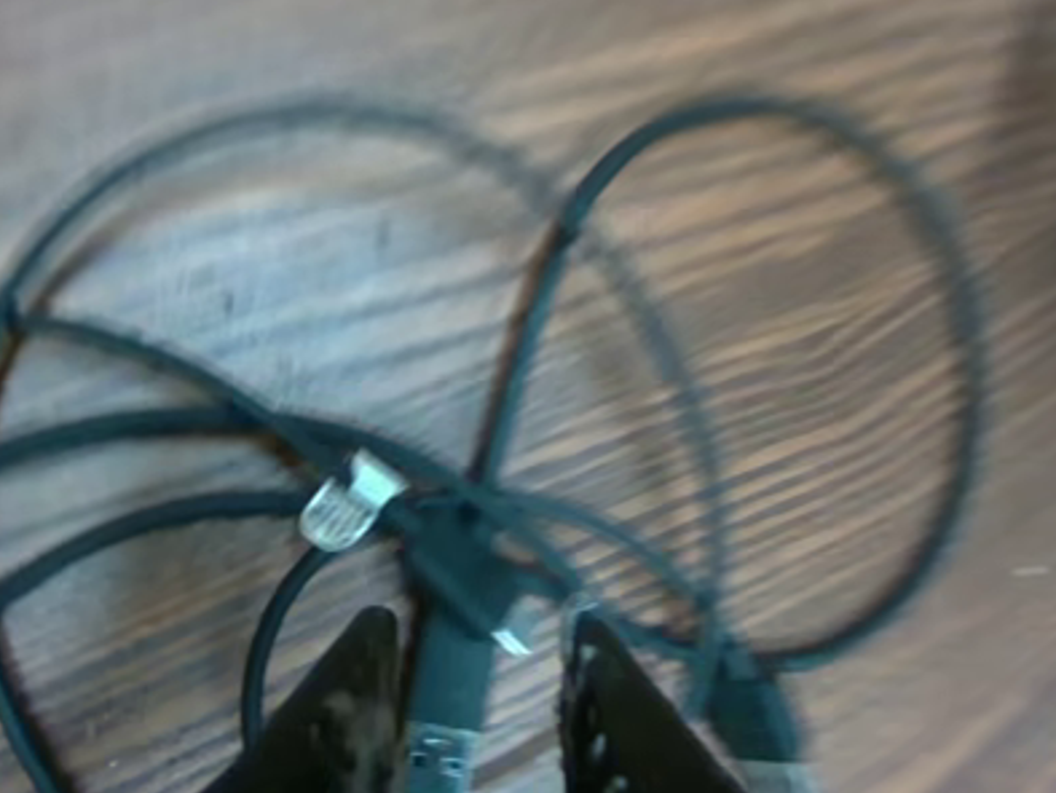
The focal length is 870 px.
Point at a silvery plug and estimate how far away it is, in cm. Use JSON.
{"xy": [347, 510], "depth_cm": 14.0}
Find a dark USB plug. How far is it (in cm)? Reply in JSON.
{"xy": [435, 730], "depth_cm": 14.2}
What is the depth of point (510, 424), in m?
0.17
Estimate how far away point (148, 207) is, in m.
0.15
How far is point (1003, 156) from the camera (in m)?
0.21
